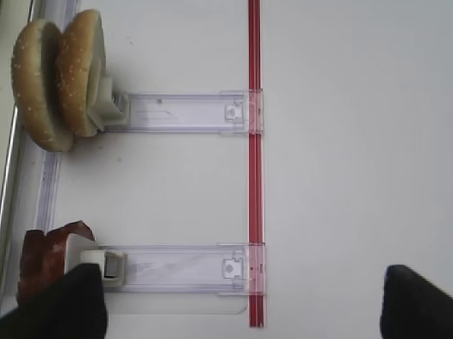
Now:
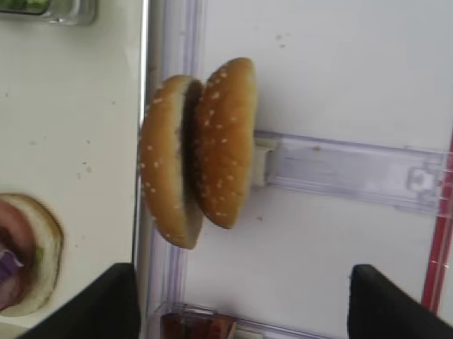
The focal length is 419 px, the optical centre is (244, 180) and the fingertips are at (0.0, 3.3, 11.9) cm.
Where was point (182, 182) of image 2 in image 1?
[41, 59]
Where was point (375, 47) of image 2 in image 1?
[193, 36]
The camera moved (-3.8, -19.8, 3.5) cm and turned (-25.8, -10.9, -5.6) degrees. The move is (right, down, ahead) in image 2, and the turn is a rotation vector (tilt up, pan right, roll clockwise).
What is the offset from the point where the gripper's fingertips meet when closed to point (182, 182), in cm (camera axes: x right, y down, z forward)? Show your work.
In image 1: (41, 59)
Lens distortion: small
Without the rotation = (41, 59) rotated by (25.8, 10.9, 5.6) degrees = (116, -196)
Shift in y = -196 - 182 = -378 px
Pixels from centre = -196 - 180 = -376 px
Depth = (focal length * move down - pixels from centre * move ahead) / shift = (419 * (-19.8) - (-376) * 3.5) / (-378) = (-8296.2 - (-1316)) / (-378) = -6980.2 / (-378) = 18.5 cm
Right of the camera = (x - centre x) * depth / focal length = (182 - 244) * 18.5 / 419 = -2.7 cm
Down from the camera = (y - centre y) * depth / focal length = (182 - 180) * 18.5 / 419 = 0.1 cm
From the fingertips = (right, down, depth) - fingertips = (-2.7, 0.1, 18.5) - (0.0, 3.3, 11.9) = (-2.7, -3.2, 6.6) cm
If I closed now, would that point be between the fingertips? no
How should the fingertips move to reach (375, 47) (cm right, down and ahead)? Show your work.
In image 1: (193, 36)
Lens distortion: small
Without the rotation = (193, 36) rotated by (25.8, 10.9, 5.6) degrees = (301, -237)
Shift in y = -237 - 47 = -284 px
Pixels from centre = -237 - 180 = -417 px
Depth = (focal length * move down - pixels from centre * move ahead) / shift = (419 * (-19.8) - (-417) * 3.5) / (-284) = (-8296.2 - (-1459.5)) / (-284) = -6836.7 / (-284) = 24.1 cm
Right of the camera = (x - centre x) * depth / focal length = (375 - 244) * 24.1 / 419 = 7.5 cm
Down from the camera = (y - centre y) * depth / focal length = (47 - 180) * 24.1 / 419 = -7.6 cm
From the fingertips = (right, down, depth) - fingertips = (7.5, -7.6, 24.1) - (0.0, 3.3, 11.9) = (7.5, -10.9, 12.2) cm
If I closed now, would that point be between the fingertips? no
